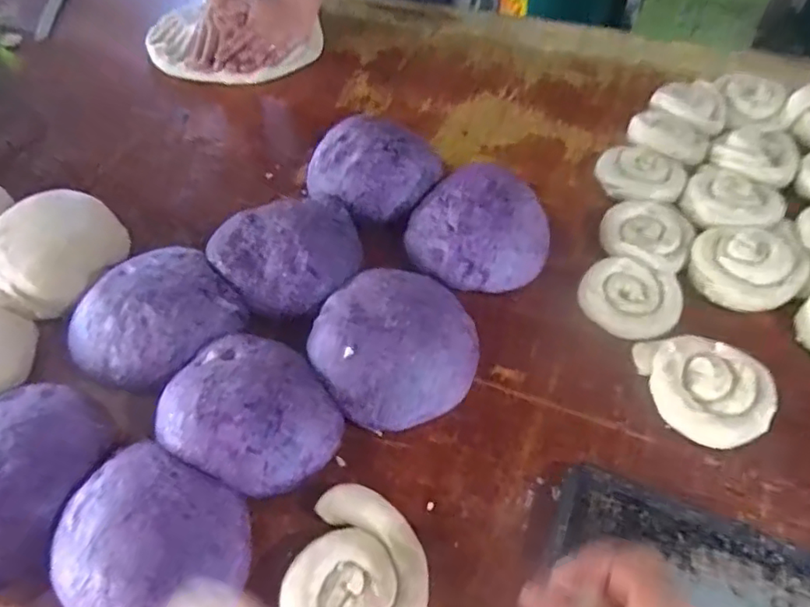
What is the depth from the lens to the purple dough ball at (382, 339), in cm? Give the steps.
Opposite edges: (306, 349), (478, 349)
Actual span across the line of sight ≈ 16.7 cm
Span in the image = 478 - 306 = 172 px
Focal length ≈ 610 px
Depth = focal length × actual span / span in the image = 610 × 16.7 / 172 = 59.2 cm
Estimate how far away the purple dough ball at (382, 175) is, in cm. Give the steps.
Opposite edges: (317, 144), (428, 191)
Actual span across the line of sight ≈ 14.9 cm
Span in the image = √((428 - 317)² + (191 - 144)²) = 121 px
Depth = focal length × actual span / span in the image = 610 × 14.9 / 121 = 75.1 cm
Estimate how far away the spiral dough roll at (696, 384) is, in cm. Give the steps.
Opposite edges: (632, 353), (777, 409)
Actual span across the line of sight ≈ 14.4 cm
Span in the image = √((777 - 632)² + (409 - 353)²) = 155 px
Depth = focal length × actual span / span in the image = 610 × 14.4 / 155 = 56.7 cm
